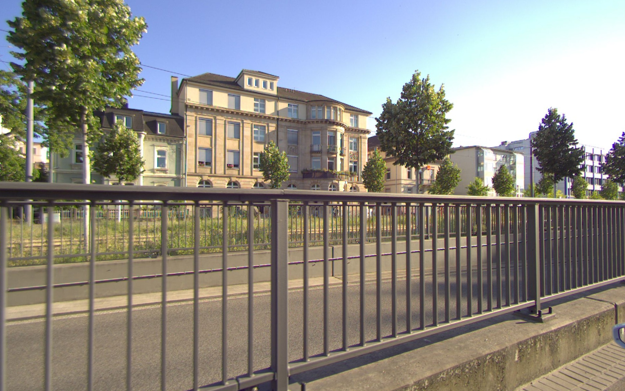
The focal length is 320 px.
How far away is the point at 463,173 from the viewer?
68661 mm

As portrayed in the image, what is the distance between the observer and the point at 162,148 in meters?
42.1

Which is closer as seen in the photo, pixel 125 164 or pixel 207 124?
pixel 125 164

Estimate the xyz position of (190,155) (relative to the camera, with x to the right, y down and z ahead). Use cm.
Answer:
(-1488, -469, 3971)

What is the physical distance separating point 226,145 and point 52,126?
17.5 m

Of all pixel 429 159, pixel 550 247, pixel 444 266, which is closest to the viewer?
pixel 550 247

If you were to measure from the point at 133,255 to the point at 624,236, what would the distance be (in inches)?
312

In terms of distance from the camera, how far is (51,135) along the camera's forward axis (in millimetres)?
28737

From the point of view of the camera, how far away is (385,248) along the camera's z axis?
8.76 metres

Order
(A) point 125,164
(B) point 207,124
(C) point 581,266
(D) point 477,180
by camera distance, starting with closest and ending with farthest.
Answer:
(C) point 581,266 → (A) point 125,164 → (B) point 207,124 → (D) point 477,180

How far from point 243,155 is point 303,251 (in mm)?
37155

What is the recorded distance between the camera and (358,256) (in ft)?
27.1

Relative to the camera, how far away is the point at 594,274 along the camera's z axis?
357cm

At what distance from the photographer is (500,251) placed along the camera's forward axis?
261cm

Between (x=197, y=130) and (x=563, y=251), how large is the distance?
41.7 m

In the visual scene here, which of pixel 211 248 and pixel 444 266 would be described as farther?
pixel 444 266

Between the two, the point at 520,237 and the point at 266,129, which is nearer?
the point at 520,237

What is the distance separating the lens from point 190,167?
1562 inches

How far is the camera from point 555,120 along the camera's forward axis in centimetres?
1634

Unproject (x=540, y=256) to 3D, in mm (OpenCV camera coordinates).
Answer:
(2127, 542, 2998)

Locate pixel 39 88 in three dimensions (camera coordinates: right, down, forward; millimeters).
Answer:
(-5513, -2074, 6580)

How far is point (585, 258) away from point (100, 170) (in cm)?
2145

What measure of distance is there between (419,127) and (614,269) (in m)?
7.96
